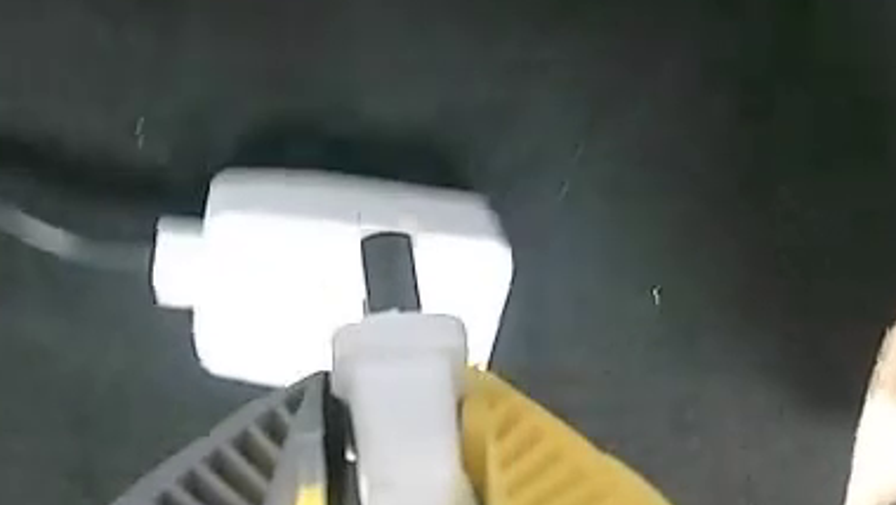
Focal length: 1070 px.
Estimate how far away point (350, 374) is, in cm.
12.5
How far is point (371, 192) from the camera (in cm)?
18.2
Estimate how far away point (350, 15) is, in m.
0.175
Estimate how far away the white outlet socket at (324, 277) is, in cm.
18.4
